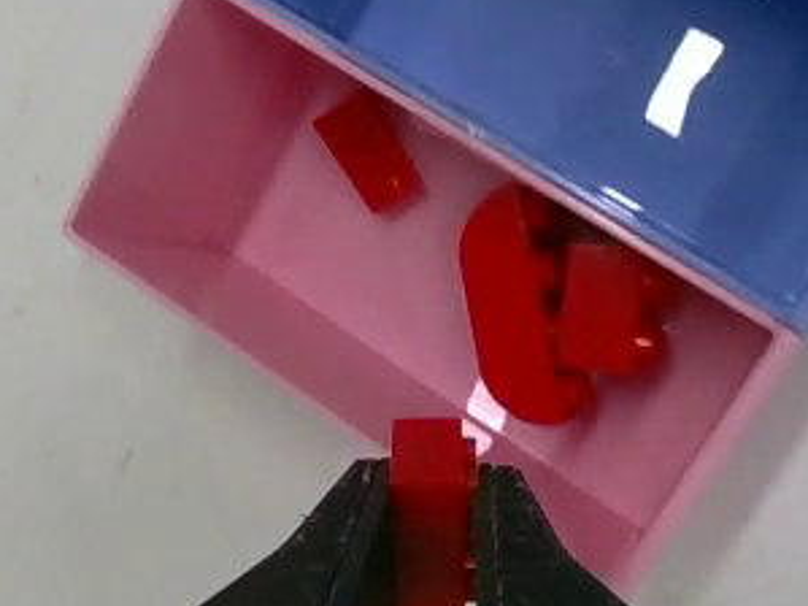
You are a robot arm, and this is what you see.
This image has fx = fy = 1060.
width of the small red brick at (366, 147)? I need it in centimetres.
2.0 cm

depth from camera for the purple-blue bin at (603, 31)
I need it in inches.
11.5 in

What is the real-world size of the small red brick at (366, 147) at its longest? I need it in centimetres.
3.5 cm

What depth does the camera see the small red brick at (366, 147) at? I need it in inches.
11.8 in

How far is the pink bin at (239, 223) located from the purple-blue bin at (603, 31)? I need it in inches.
4.8 in

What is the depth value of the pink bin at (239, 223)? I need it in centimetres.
32.2 cm

